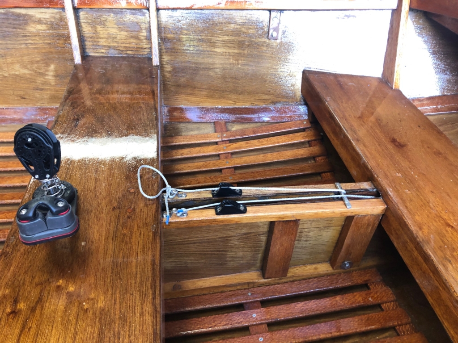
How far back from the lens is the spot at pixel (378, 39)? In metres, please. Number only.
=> 1.81
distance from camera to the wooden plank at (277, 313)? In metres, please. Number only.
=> 1.35
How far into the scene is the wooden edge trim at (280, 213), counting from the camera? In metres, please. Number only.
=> 1.20
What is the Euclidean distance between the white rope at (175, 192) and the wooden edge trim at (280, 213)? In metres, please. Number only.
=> 0.27
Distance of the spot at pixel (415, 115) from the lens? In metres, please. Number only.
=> 1.52
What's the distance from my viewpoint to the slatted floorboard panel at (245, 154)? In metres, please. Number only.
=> 1.81
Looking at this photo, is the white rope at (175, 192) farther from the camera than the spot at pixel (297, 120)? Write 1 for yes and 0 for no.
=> 0
